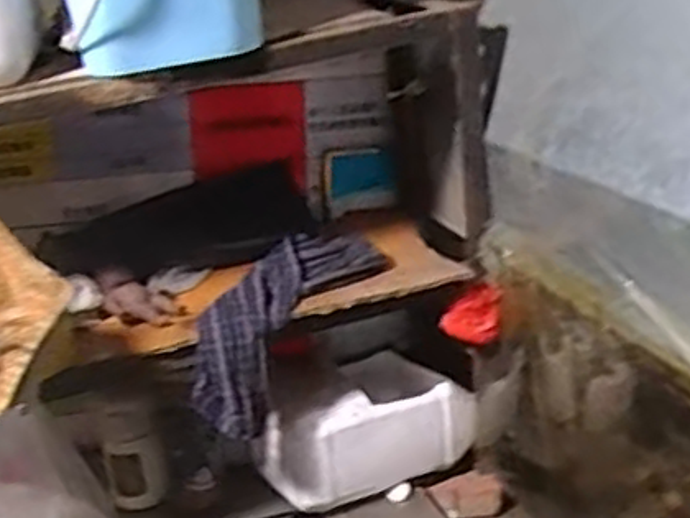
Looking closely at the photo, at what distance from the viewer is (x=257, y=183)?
1289 mm

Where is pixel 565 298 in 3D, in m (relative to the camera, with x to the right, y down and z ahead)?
(0.222, 0.040, 0.949)

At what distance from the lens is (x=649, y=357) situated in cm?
83.7

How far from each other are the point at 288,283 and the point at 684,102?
0.478 m

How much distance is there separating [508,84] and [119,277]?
0.484 metres

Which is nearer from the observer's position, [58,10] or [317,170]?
[58,10]

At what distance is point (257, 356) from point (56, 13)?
1.447ft

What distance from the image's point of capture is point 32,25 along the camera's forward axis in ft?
3.501

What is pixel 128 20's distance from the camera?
0.888 meters

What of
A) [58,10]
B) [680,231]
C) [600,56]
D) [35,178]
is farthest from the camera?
[35,178]

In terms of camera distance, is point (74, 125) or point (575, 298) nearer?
point (575, 298)

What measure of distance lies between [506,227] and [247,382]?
32.8cm

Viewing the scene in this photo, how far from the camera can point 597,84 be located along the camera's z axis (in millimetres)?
870

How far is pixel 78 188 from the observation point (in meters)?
1.144

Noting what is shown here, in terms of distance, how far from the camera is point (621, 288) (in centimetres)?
85.0

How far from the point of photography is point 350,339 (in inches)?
51.46

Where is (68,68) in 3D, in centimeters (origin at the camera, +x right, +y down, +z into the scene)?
(-26.8, -18.4, 89.1)

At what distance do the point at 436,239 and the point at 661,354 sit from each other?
45.7 cm

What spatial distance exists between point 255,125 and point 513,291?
1.301 ft

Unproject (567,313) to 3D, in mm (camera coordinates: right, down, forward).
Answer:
(222, 54, 940)

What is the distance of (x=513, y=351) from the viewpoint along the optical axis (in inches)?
44.00

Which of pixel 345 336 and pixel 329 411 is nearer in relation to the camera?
pixel 329 411

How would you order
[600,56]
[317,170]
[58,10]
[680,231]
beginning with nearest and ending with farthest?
1. [680,231]
2. [600,56]
3. [58,10]
4. [317,170]
